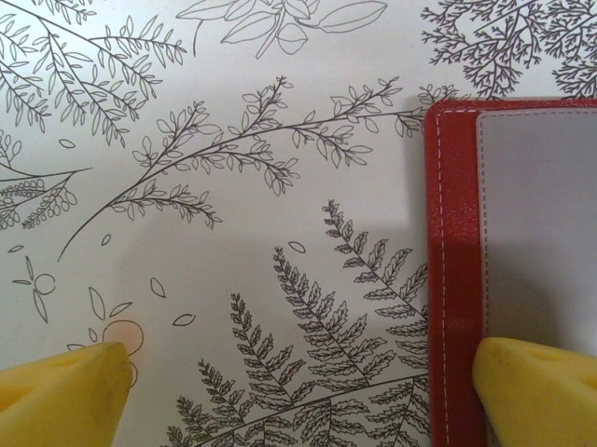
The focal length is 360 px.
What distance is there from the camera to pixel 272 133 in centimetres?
10.7

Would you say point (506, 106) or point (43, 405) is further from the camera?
point (506, 106)

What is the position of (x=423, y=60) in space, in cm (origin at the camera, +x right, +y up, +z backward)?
(3.5, 4.7, -10.4)

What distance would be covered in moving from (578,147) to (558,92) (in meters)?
0.018

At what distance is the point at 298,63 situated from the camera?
108 mm

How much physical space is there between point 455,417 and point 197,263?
8.1cm

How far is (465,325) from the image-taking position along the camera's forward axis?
0.093 metres

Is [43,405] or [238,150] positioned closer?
[43,405]

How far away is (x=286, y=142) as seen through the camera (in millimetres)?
106

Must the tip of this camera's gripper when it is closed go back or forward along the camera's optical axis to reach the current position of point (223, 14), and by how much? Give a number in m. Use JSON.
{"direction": "forward", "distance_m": 0.018}

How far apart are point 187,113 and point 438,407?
109mm

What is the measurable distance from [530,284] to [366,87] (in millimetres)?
69

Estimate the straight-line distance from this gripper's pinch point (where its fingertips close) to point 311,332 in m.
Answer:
0.008

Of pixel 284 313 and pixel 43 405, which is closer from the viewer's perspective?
pixel 43 405

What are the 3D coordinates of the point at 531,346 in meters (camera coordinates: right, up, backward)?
(0.055, -0.030, -0.087)

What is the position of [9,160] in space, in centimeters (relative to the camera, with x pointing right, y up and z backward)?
(-9.4, 2.0, -11.5)

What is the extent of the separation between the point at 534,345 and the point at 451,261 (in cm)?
2.8

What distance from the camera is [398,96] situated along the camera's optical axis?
10.4 cm

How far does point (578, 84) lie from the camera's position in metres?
0.099

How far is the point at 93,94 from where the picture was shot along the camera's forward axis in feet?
0.375

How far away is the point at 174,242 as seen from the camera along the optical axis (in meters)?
0.107

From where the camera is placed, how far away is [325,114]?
4.16 inches

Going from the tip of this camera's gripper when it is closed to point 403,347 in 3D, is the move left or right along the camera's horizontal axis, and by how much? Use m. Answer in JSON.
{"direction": "right", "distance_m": 0.026}

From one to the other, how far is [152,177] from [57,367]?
0.057 metres

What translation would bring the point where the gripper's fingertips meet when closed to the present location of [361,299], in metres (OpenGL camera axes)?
(0.015, 0.014, -0.006)
